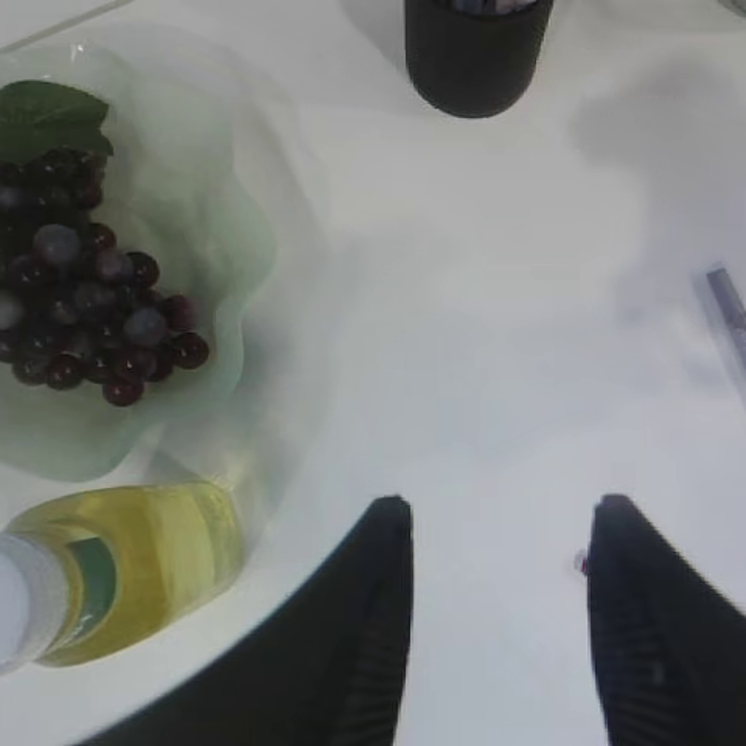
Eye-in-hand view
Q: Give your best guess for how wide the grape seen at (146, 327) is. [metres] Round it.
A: The grape seen at (146, 327): about 0.02 metres.
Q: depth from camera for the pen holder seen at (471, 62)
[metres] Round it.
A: Looks like 0.41 metres.
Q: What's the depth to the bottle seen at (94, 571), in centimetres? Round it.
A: Close to 25 centimetres.
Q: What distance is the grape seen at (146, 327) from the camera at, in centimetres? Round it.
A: I'd estimate 36 centimetres.
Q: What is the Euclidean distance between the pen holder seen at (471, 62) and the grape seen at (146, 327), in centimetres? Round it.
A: roughly 21 centimetres
